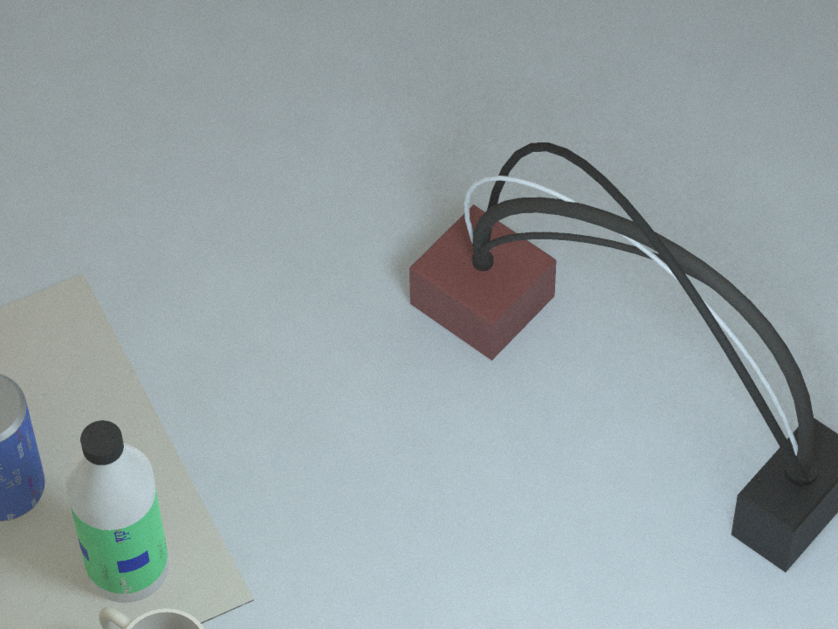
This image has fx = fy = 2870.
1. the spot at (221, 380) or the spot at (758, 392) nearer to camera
The spot at (758, 392)
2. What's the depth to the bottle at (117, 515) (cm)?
Approx. 209 centimetres
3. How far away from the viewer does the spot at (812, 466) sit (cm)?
Approx. 218 centimetres
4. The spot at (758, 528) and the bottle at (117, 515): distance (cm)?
Approx. 49 centimetres
